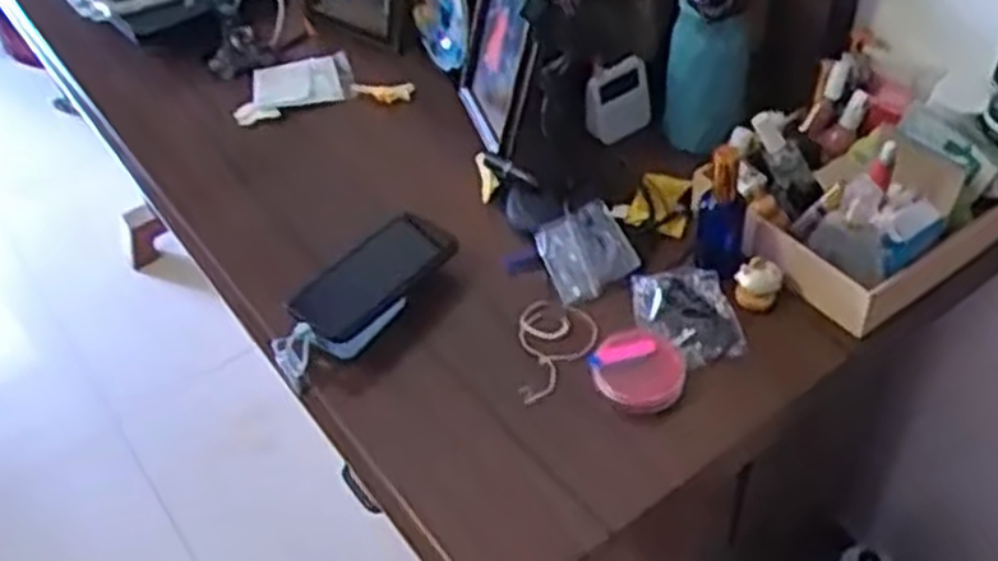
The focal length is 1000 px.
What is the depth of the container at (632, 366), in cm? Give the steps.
Edge pixels: (589, 369), (687, 369)
Actual span ≈ 8.4 cm
Apparent span = 687 − 589 = 98 px
Depth = focal length × actual span ÷ apparent span = 1000 × 8.4 ÷ 98 = 85.7 cm
